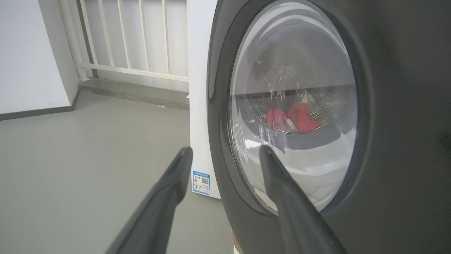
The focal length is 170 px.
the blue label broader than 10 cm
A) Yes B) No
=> B) No
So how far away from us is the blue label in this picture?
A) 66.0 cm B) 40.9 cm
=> A) 66.0 cm
